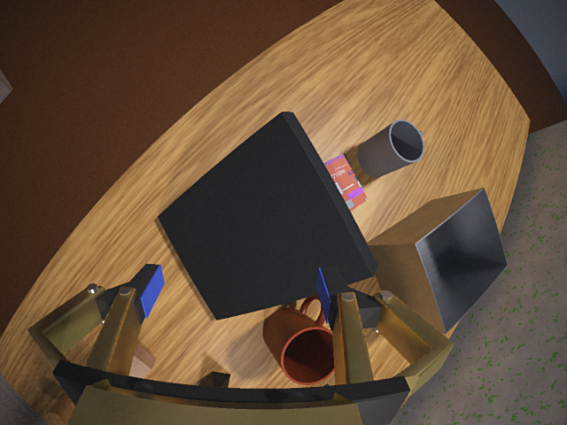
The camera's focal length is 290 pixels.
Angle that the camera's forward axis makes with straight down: 16 degrees
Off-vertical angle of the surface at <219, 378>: 0 degrees
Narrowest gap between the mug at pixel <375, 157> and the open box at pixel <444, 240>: 8.6 cm
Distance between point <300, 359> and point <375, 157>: 32.4 cm
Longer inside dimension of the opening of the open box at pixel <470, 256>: 18.1 cm
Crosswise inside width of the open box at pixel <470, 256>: 14.1 cm
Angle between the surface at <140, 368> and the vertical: 89 degrees
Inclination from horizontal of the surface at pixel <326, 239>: 49 degrees
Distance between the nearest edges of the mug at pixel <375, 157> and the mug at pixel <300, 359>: 21.7 cm
